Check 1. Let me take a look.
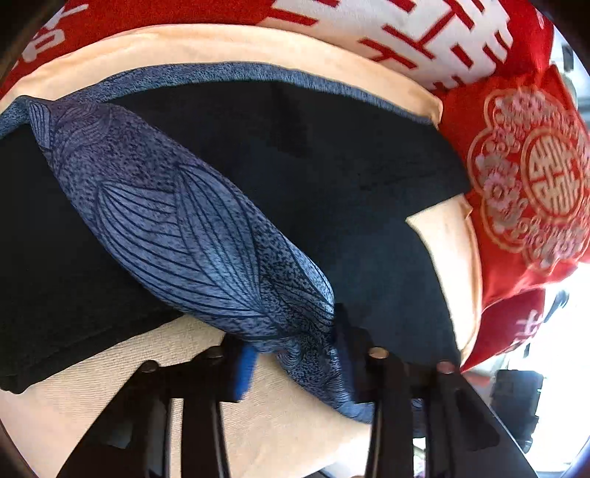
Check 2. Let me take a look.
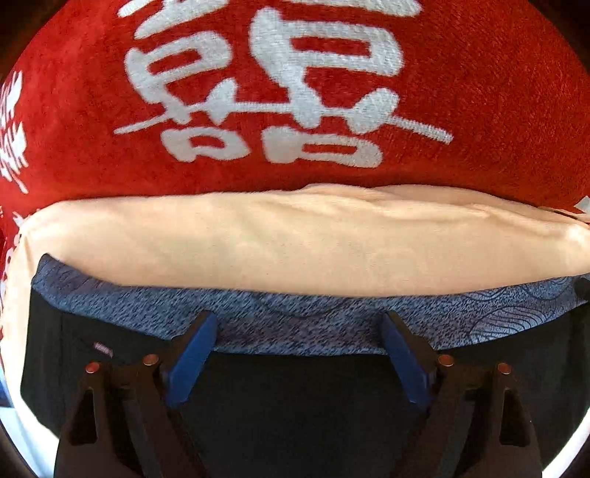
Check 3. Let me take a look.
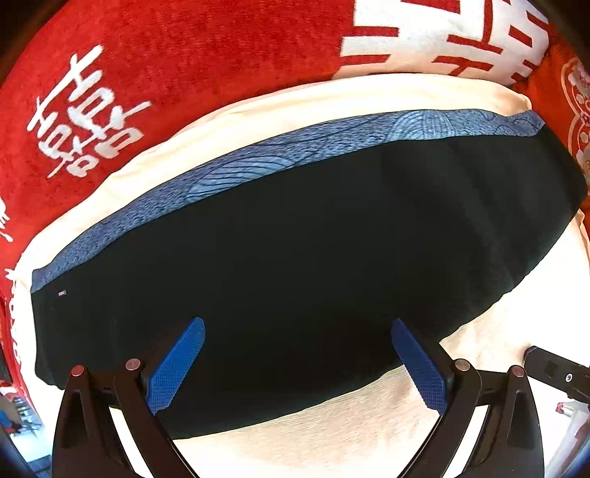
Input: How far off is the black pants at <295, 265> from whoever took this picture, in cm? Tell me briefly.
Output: Roughly 13.6 cm.
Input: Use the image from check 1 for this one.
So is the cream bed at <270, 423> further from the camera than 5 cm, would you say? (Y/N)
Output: Y
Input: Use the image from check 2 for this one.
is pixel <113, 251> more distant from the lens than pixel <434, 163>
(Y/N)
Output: Y
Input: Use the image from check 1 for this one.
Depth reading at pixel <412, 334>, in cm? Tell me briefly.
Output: Roughly 16.3 cm.
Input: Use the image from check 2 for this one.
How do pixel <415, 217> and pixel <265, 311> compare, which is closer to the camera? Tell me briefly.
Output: Pixel <415, 217> sits closer.
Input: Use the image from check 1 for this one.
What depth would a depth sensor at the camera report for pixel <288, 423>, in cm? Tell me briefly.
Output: Its depth is about 11.9 cm.
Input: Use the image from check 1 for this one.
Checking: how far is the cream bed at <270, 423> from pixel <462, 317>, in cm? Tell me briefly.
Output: Looks like 29.1 cm.
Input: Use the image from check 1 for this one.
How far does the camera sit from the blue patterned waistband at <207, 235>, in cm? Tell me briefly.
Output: It's roughly 8.3 cm from the lens.
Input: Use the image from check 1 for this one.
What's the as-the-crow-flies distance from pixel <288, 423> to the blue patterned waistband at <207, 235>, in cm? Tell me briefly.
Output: 13.0 cm
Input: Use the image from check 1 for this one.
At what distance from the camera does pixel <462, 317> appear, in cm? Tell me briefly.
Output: About 25.2 cm.
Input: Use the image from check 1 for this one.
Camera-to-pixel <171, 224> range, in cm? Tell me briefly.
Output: About 8.1 cm from the camera.
